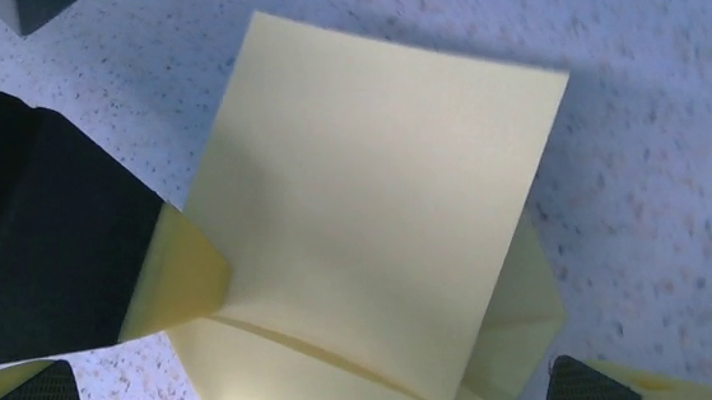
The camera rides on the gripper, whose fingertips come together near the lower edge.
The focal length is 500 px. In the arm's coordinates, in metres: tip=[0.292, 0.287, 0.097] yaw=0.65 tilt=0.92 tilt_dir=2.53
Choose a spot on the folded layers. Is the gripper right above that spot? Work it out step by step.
Folded layers: pixel (381, 222)
Going straight down, the gripper lands at: (388, 394)
Offset right in the image ≈ 0.005 m
Offset up in the image ≈ 0.046 m
Image right, in the arm's axes = (cos(yaw), sin(yaw)) = (cos(0.65), sin(0.65)) = (0.796, 0.605)
Image up, in the arm's axes = (-sin(yaw), cos(yaw)) = (-0.605, 0.796)
Move = offset right · image right + offset up · image up = 0.005 · (0.796, 0.605) + 0.046 · (-0.605, 0.796) = (-0.024, 0.040) m
Target = tip + move = (0.292, 0.287) + (-0.024, 0.040) = (0.268, 0.327) m
Length of the move = √((-0.024)² + 0.040²) = 0.047 m
Lined up (within 0.02 m)? 0.047 ≥ 0.02, so no
